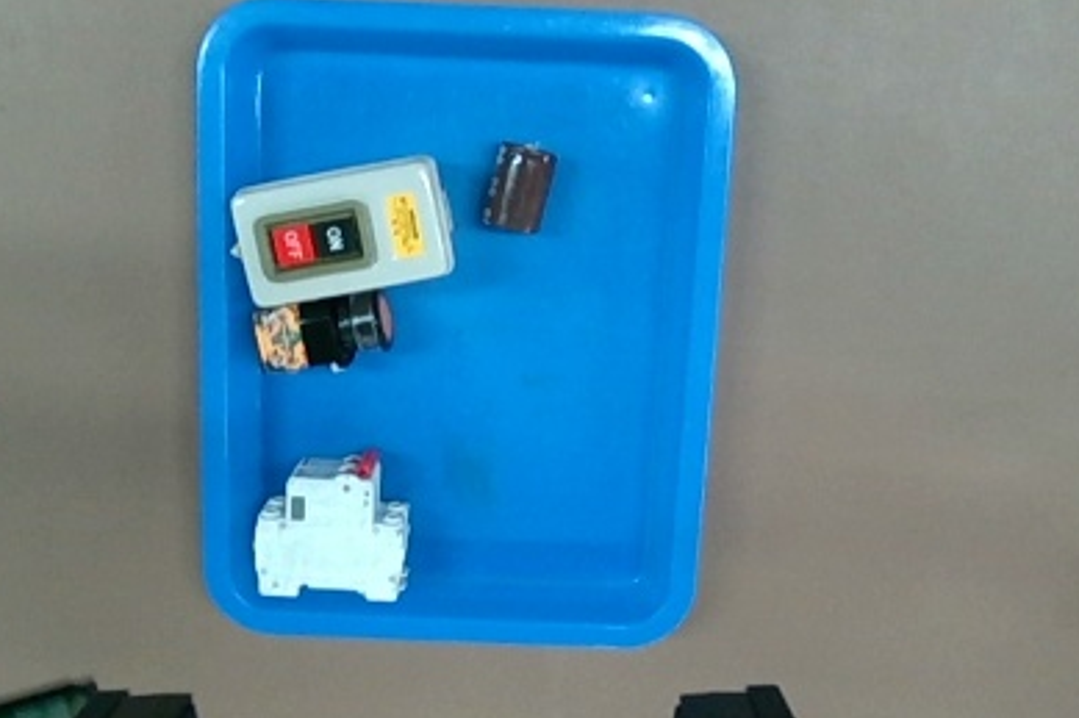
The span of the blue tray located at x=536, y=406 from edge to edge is 26 cm.
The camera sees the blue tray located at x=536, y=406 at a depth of 59 cm.
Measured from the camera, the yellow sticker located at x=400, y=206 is 51 cm away.
